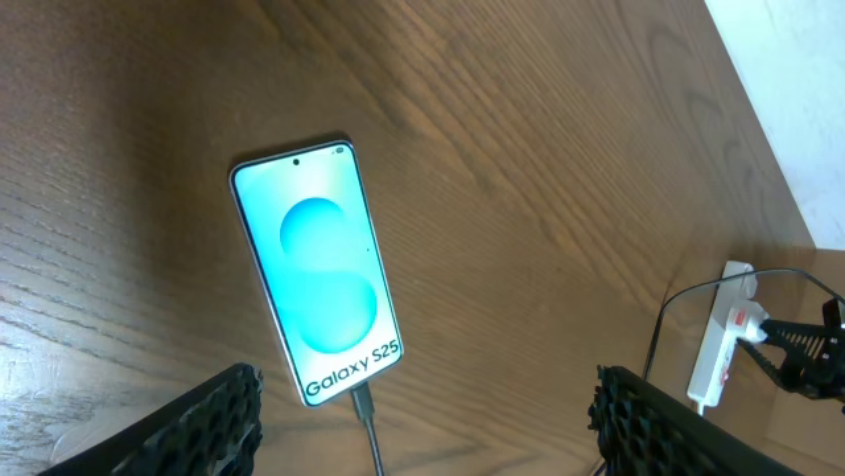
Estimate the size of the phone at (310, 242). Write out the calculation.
Real span ≈ 14.3 cm
Opposite edges: (288, 153), (346, 389)
Span in pixels = √((346 − 288)² + (389 − 153)²) = 243 px
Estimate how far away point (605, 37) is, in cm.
38.2
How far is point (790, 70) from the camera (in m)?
0.529
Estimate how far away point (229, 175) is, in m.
0.215
